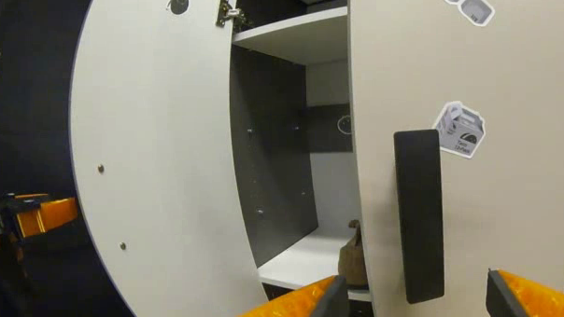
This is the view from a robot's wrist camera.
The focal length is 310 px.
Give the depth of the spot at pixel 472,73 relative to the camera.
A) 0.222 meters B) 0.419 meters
A
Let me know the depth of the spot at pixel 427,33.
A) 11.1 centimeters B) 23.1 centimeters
B
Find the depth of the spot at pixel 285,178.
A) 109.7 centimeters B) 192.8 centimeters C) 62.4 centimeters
C
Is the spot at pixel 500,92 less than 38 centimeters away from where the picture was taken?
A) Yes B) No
A
